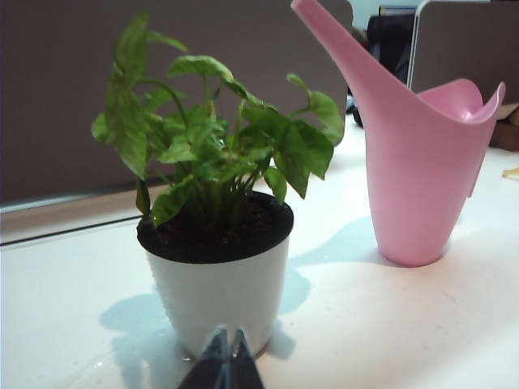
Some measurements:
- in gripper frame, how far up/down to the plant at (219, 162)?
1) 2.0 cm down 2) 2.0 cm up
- 1
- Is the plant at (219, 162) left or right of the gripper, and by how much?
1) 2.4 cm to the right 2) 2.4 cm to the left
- 2
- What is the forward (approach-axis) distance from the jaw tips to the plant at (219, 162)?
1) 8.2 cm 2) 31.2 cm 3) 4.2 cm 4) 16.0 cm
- 4
